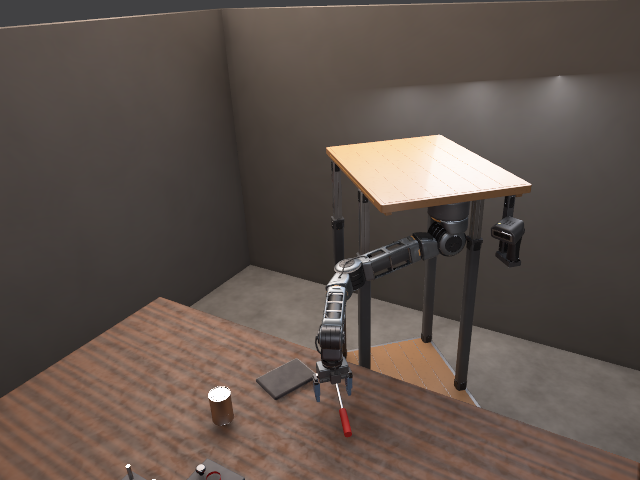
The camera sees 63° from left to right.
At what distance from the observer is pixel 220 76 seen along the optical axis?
11.583 feet

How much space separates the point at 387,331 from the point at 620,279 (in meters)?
1.353

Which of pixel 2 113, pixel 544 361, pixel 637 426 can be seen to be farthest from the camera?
pixel 544 361

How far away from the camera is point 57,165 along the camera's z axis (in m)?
2.649

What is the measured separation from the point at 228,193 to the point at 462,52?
1.902 meters

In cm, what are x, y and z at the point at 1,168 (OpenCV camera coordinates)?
(-147.0, -33.0, 241.5)

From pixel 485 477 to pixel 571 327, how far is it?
189.5 cm

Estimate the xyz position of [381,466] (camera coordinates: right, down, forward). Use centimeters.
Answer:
(17.4, 64.2, 148.4)

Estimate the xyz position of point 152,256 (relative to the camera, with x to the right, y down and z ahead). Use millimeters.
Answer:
(-1062, 105, 3319)

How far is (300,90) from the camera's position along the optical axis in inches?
131.91

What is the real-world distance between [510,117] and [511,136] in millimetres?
101

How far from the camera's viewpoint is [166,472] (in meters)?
1.496

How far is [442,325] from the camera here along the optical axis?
11.129 ft

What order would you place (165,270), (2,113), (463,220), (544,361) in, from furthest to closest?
(165,270) > (544,361) > (2,113) > (463,220)

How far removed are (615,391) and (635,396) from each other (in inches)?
3.67

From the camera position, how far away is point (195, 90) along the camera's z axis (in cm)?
336.0

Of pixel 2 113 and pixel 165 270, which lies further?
pixel 165 270

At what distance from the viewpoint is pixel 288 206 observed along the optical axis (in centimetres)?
379.0

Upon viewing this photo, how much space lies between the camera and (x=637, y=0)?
2284 mm

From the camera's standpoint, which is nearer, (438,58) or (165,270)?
(438,58)

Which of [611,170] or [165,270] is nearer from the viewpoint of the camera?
[611,170]

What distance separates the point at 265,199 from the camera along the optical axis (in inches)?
152.71

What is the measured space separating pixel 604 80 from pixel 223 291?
274.6 centimetres
